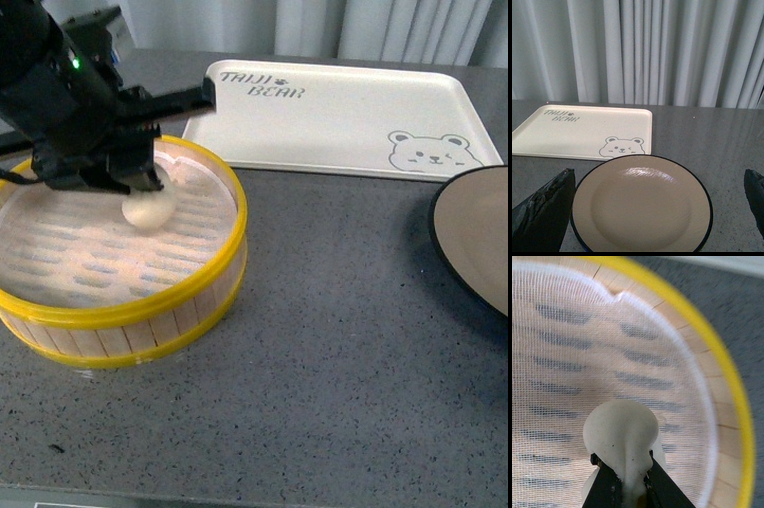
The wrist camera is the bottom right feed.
Q1. Across and up/down, how far is the bun seen at (620, 430) from where the TCP is pointing (mm)?
A1. left by 4, up by 18

